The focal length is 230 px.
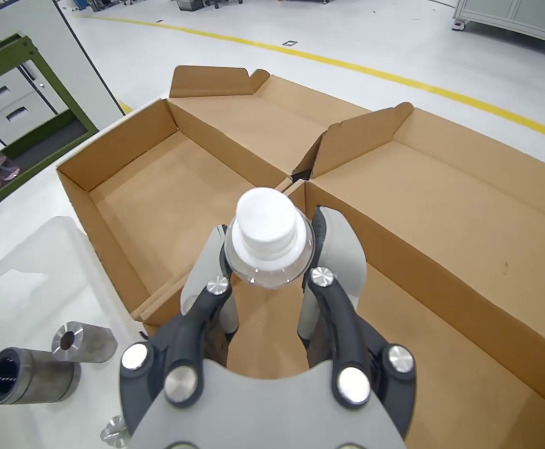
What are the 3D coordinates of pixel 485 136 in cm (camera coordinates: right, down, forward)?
(29.7, -12.4, 29.8)

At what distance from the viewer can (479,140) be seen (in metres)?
0.301

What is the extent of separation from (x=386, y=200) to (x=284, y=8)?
3860 millimetres

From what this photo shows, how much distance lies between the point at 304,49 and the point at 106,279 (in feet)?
8.217

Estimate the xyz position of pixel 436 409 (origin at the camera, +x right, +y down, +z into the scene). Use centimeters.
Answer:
(14.2, 16.2, 18.3)

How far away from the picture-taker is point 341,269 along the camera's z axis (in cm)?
9.6

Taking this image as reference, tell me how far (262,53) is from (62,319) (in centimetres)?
251.8

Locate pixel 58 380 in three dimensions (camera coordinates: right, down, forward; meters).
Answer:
(-0.226, 0.165, 0.225)

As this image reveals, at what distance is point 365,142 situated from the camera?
29.8cm

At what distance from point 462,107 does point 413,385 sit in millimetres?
1851

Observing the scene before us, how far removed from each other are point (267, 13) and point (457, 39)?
2.241m

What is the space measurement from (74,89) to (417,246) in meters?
2.094

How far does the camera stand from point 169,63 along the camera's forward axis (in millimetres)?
2262

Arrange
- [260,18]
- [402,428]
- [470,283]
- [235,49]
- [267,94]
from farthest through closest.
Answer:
[260,18] → [235,49] → [267,94] → [470,283] → [402,428]

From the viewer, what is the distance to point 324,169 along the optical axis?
25.9 cm

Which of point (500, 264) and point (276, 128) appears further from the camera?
point (276, 128)

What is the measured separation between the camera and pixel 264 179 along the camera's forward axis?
312 millimetres

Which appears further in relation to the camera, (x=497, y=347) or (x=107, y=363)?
(x=107, y=363)

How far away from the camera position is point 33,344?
0.277 metres

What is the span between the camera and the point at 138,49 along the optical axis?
2662 mm

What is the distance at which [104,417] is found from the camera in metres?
0.225

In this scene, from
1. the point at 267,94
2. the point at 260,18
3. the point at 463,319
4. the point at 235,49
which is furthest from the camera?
the point at 260,18

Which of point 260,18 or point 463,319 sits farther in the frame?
point 260,18
